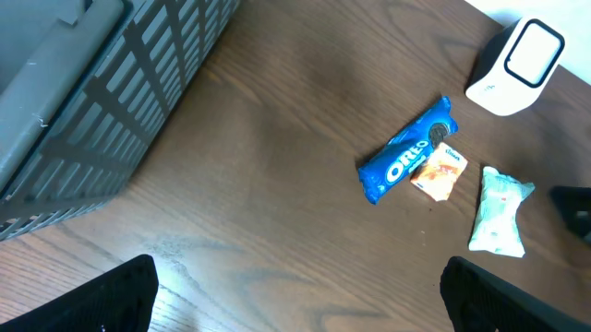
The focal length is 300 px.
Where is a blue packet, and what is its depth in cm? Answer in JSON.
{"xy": [409, 148], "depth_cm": 41.1}
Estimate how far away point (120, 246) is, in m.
0.35
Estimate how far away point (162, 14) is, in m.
0.19
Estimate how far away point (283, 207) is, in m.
0.40
